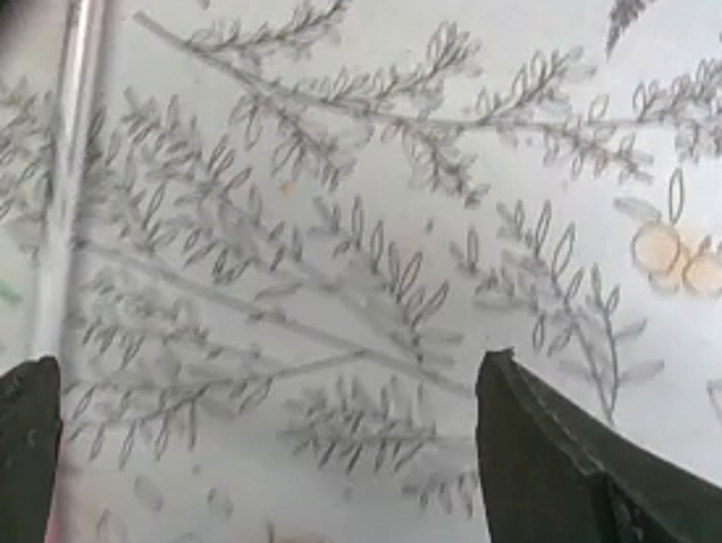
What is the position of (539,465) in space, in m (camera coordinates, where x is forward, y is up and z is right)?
(0.116, -0.021, 0.020)

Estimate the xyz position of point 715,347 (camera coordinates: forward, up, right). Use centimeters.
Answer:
(20.3, -1.4, 6.7)

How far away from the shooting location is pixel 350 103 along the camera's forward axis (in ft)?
0.668

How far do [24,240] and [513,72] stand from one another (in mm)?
105

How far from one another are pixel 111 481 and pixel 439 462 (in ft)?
0.227

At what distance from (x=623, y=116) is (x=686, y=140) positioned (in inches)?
0.49

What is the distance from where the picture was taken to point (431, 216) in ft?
0.671

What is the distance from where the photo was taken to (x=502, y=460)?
0.445 feet

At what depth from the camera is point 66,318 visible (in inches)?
8.40

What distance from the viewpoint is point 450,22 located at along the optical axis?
7.88 inches

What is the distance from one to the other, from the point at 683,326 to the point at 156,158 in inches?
4.28

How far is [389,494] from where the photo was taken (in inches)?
8.33

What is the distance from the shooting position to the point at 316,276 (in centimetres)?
20.8

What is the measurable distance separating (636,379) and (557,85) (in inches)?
2.31

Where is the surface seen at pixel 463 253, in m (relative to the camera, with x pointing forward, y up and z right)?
(0.205, 0.004, 0.020)

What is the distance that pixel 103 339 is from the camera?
21.3 cm

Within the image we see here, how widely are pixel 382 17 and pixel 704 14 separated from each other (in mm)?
60

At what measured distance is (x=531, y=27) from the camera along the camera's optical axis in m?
0.199
